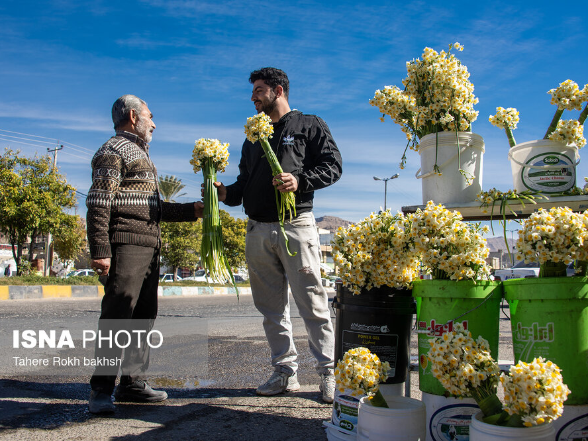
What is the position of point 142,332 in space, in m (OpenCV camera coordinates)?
(-1.06, 0.78, 3.14)

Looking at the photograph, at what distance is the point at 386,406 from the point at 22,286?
54.3 feet

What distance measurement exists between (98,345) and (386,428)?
1951 mm

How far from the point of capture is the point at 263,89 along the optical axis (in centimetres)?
345

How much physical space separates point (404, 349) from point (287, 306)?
1.15 m

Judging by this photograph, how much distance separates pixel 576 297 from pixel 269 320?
2.01 meters

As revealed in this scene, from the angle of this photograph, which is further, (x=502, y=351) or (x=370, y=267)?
(x=502, y=351)

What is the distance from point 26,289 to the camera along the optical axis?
1547 cm

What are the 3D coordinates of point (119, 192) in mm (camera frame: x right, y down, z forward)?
(-1182, -191, 3051)

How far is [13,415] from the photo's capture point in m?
2.70

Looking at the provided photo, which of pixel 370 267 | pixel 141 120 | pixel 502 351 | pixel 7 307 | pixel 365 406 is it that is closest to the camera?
pixel 365 406

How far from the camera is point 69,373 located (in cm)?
384

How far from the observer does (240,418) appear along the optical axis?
8.62 ft

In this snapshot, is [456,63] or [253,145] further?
[253,145]

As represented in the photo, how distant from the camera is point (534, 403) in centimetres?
147

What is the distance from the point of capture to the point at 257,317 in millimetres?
9042

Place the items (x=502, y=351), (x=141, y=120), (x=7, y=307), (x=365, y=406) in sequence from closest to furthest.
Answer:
(x=365, y=406) → (x=141, y=120) → (x=502, y=351) → (x=7, y=307)

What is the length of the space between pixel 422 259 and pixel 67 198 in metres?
24.0

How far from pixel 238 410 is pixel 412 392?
4.02ft

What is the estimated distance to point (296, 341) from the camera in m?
5.66

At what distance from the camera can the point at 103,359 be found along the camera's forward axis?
2.90 meters

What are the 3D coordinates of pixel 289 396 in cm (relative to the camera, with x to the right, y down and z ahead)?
(-3, 122, 309)

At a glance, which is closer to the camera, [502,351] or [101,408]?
[101,408]
